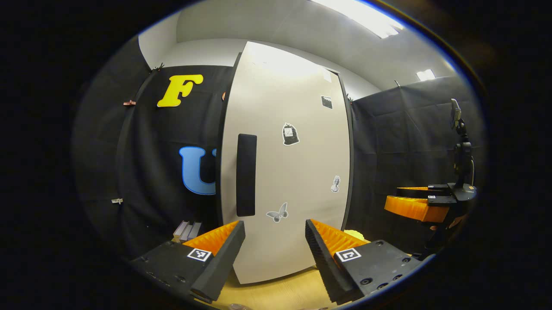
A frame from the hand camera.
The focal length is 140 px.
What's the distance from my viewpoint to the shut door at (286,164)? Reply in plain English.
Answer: Maybe 335 mm.
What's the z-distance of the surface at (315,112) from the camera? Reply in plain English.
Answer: Roughly 360 mm from the viewpoint.
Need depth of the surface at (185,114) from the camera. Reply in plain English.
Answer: Somewhere near 673 mm.
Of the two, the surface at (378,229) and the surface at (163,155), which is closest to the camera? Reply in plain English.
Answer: Closer: the surface at (163,155)
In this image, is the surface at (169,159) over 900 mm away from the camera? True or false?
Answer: false
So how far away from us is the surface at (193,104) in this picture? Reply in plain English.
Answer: The camera is 697 mm from the surface at (193,104).
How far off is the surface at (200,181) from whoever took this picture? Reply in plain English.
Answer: About 674 mm from the camera.
